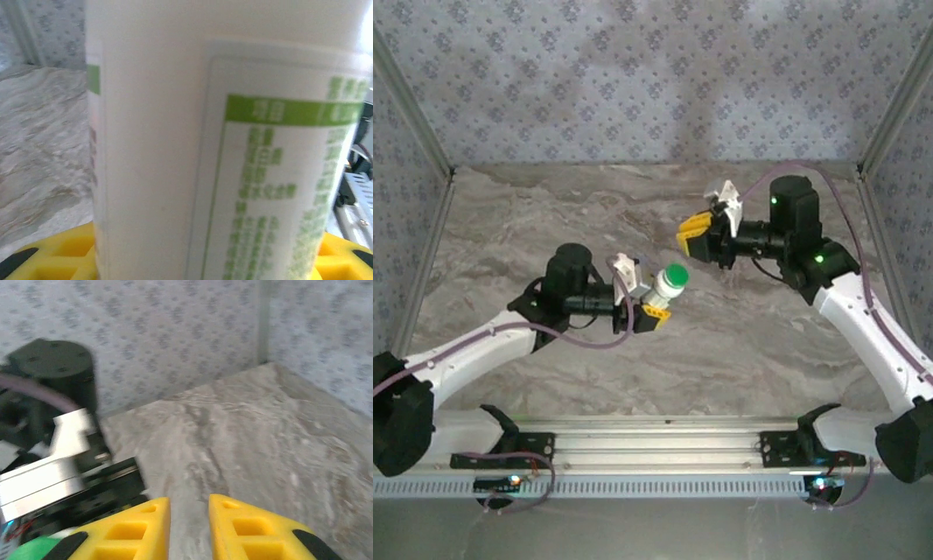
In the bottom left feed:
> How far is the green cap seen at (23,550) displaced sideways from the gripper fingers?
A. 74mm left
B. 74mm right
A
